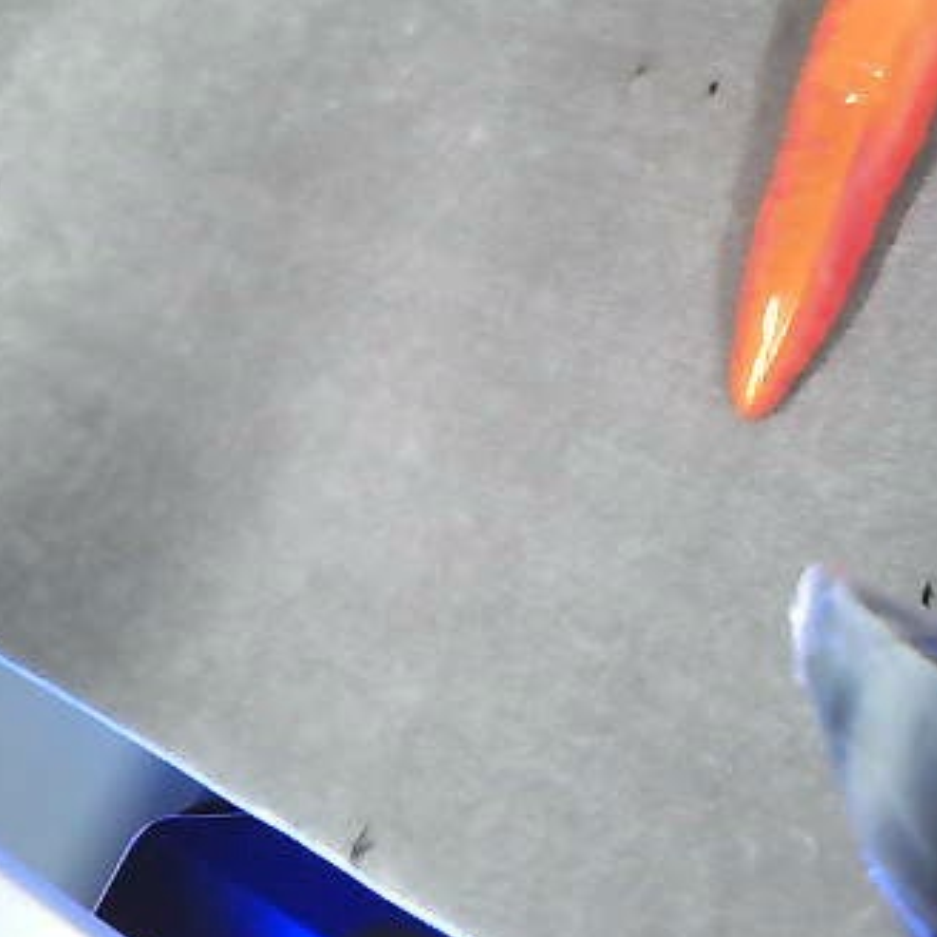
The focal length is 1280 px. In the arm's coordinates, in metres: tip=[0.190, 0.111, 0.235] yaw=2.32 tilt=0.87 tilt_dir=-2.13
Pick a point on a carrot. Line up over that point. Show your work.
Carrot: pixel (892, 32)
Where the gripper would land: (619, 839)
Error right in the image ≈ 0.095 m
Error up in the image ≈ 0.199 m
Image right, in the arm's axes = (cos(yaw), sin(yaw)) = (cos(2.32), sin(2.32)) = (-0.681, 0.732)
Image up, in the arm's axes = (-sin(yaw), cos(yaw)) = (-0.732, -0.681)
Move = error right × image right + error up × image up = 0.095 × (-0.681, 0.732) + 0.199 × (-0.732, -0.681) = (-0.210, -0.066) m
Goal = tip + move = (0.190, 0.111) + (-0.210, -0.066) = (-0.020, 0.045) m
Length of the move = √((-0.210)² + (-0.066)²) = 0.220 m
Already lined up (within 0.02 m)? 0.220 ≥ 0.02, so no
